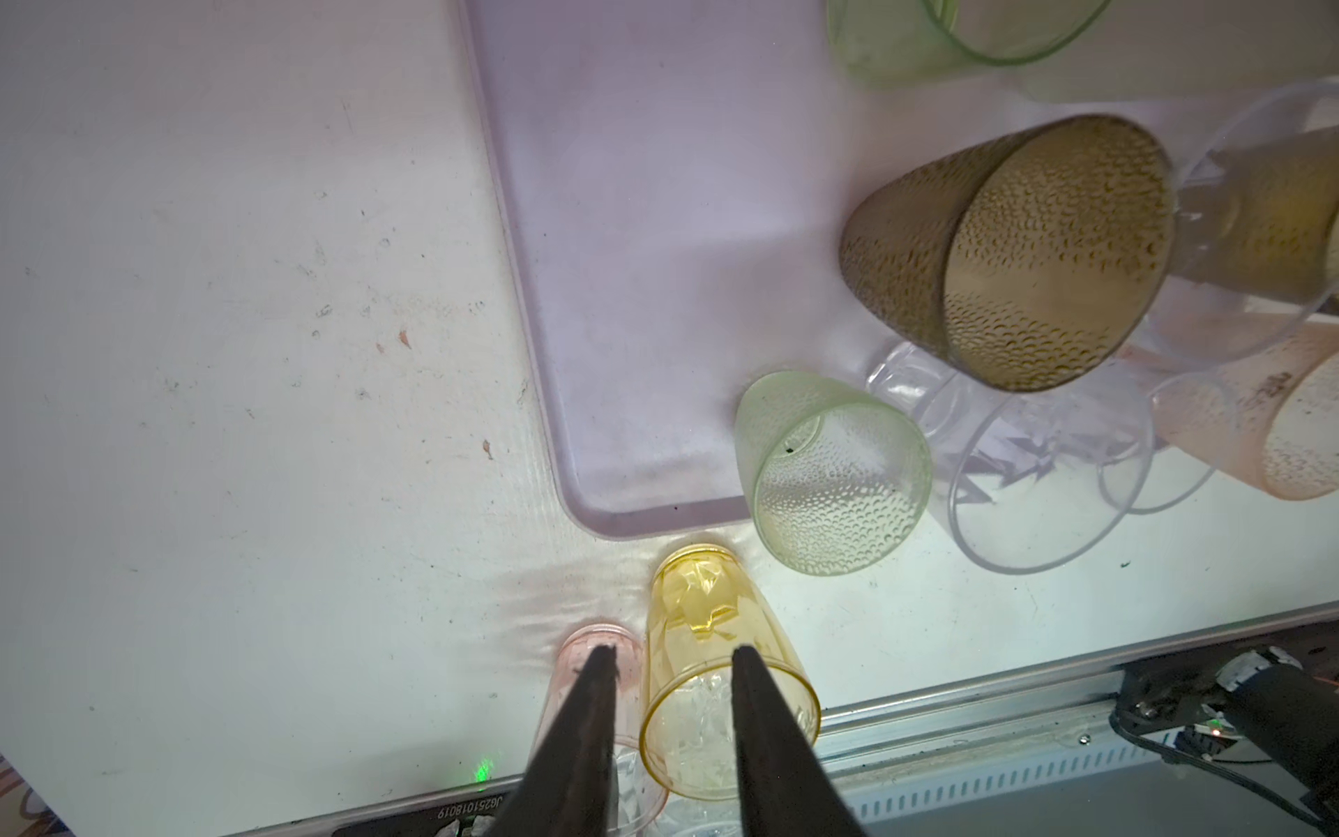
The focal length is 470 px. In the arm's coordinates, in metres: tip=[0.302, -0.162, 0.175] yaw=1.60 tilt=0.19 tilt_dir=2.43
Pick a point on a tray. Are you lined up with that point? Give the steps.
Tray: pixel (690, 149)
Spot straight below the gripper: (632, 412)
Offset right in the picture ≈ 0.029 m
Offset up in the picture ≈ 0.115 m
Picture right, in the arm's axes = (cos(yaw), sin(yaw)) = (cos(1.60), sin(1.60)) = (-0.029, 1.000)
Picture up, in the arm's axes = (-sin(yaw), cos(yaw)) = (-1.000, -0.029)
Move = offset right × picture right + offset up × picture up = 0.029 × (-0.029, 1.000) + 0.115 × (-1.000, -0.029) = (-0.116, 0.026) m
Target = tip + move = (0.302, -0.162) + (-0.116, 0.026) = (0.186, -0.136) m
Length of the move = √((-0.116)² + 0.026²) = 0.119 m
Lined up (within 0.02 m)? 0.119 ≥ 0.02, so no
